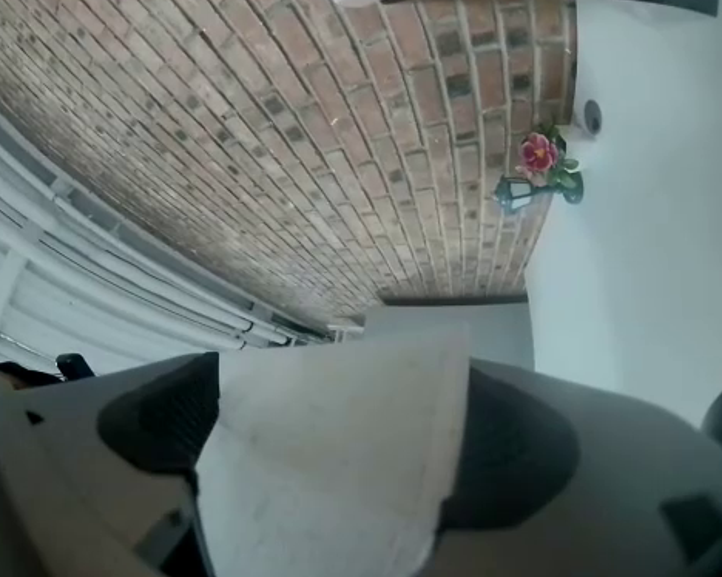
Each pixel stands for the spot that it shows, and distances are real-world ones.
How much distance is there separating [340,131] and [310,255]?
2.005 ft

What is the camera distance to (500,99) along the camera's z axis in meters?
0.317

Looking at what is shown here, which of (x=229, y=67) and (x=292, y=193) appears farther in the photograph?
(x=292, y=193)

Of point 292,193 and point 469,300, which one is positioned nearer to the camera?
point 292,193

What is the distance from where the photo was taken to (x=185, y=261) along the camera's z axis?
129.2 centimetres

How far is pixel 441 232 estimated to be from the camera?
720mm

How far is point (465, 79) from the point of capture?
29.5 cm

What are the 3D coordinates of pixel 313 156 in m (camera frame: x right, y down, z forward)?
(-0.106, -0.311, 0.486)

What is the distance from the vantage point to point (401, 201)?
60.9 centimetres

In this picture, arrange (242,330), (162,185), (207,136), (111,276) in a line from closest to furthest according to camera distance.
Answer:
(207,136) → (162,185) → (111,276) → (242,330)

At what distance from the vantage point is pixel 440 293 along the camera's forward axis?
1.202 meters

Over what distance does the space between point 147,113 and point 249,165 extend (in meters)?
0.320

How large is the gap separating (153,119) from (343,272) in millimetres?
933

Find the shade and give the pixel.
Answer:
(329, 488)

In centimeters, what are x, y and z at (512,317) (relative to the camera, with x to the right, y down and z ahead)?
(70.4, 14.8, 102.8)

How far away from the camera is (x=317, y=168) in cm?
52.3

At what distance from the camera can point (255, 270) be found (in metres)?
1.241

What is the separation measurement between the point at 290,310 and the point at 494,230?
1.769m
